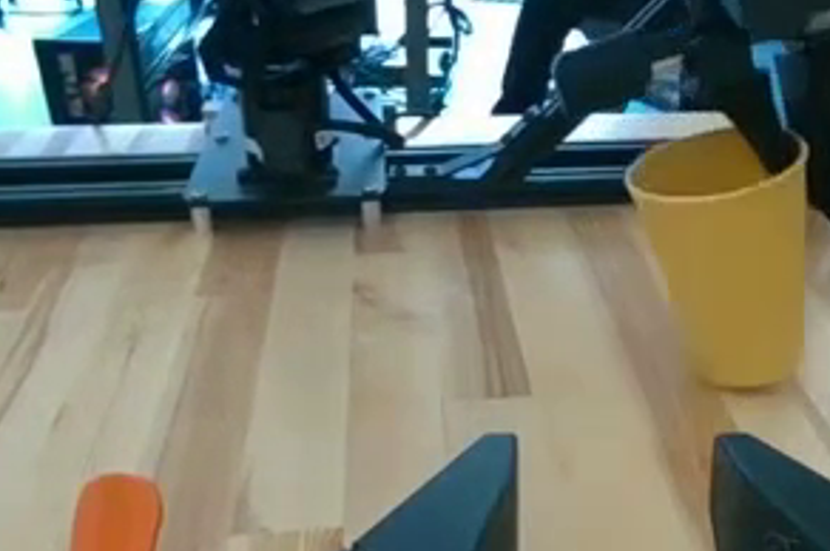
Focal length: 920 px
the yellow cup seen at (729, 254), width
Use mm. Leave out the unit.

66

